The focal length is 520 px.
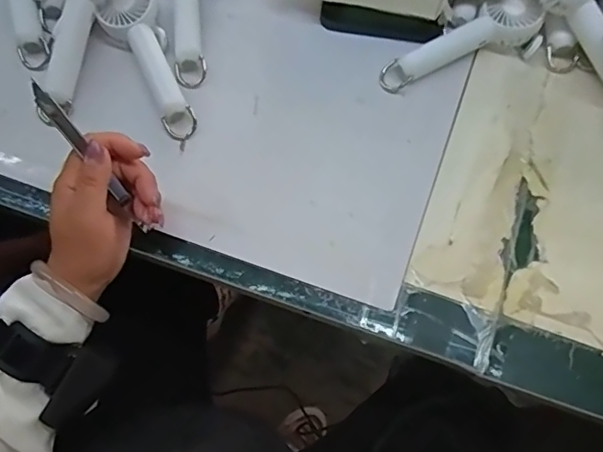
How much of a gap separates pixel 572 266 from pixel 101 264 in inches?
15.04

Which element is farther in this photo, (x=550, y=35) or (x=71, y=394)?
(x=550, y=35)

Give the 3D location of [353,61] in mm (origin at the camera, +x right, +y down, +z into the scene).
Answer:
(50, -158, 521)

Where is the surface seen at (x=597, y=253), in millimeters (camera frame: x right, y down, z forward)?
(252, 25, 442)

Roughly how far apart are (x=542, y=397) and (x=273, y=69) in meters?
0.376

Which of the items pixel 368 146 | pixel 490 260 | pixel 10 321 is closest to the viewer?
pixel 10 321

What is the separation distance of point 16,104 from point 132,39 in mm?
139

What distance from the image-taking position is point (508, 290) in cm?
42.7

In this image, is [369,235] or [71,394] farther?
[369,235]

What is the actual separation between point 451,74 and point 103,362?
16.09 inches

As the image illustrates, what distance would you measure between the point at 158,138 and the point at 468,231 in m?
0.284

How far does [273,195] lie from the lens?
46.2 centimetres

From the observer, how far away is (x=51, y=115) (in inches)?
14.25

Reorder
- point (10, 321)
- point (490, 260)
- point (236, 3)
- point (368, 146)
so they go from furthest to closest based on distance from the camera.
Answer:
point (236, 3)
point (368, 146)
point (490, 260)
point (10, 321)

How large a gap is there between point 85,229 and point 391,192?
0.256m

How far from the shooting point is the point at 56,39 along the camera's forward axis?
48.3 centimetres

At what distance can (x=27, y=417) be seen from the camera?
1.241 ft

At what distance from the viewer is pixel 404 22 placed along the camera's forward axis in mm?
516

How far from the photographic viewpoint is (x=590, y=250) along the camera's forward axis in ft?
1.456

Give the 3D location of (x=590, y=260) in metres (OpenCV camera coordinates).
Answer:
(0.245, 0.031, 0.440)

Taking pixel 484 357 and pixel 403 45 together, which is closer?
pixel 484 357

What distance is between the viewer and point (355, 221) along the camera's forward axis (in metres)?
0.454

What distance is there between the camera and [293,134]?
48.5cm
